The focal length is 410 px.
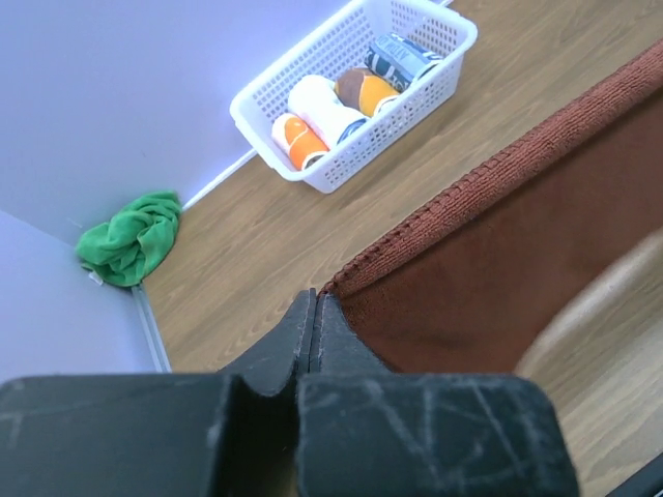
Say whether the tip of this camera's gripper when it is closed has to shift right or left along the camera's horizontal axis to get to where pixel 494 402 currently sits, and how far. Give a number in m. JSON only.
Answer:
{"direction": "right", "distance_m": 0.019}

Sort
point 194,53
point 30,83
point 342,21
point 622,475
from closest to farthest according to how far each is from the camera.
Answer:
point 622,475, point 30,83, point 194,53, point 342,21

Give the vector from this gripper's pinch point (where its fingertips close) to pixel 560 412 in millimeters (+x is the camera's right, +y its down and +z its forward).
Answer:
(241, 148, 267)

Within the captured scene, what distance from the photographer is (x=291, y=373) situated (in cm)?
7.6

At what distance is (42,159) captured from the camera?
0.62m

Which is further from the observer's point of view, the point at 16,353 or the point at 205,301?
the point at 205,301

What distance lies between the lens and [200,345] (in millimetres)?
620

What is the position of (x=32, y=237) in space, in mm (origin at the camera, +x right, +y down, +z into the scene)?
(-496, -27, 659)

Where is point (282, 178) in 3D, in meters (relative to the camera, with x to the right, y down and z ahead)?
(-0.092, -0.133, 0.715)

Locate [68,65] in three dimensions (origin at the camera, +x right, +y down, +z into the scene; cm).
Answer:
(-37.1, -26.3, 55.9)

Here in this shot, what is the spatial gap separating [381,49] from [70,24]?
44.8cm

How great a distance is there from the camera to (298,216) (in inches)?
26.01

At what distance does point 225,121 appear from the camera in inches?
28.82

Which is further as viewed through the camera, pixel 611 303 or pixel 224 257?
pixel 224 257

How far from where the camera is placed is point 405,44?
2.127ft

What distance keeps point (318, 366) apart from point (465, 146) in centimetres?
58.8

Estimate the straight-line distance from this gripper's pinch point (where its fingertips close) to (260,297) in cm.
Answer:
48.3

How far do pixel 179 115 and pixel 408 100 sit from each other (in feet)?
1.26

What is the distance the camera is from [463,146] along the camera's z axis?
0.60m

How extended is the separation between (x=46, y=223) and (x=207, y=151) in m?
0.30

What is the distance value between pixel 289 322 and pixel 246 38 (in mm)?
670

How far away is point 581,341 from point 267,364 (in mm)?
462

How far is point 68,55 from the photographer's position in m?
0.55

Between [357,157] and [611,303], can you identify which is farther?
[357,157]

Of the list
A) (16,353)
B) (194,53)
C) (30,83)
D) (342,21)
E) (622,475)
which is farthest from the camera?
(342,21)

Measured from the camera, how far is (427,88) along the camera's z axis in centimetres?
57.8

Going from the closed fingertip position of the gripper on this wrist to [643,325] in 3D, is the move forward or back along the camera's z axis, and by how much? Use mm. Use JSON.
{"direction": "forward", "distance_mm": 274}
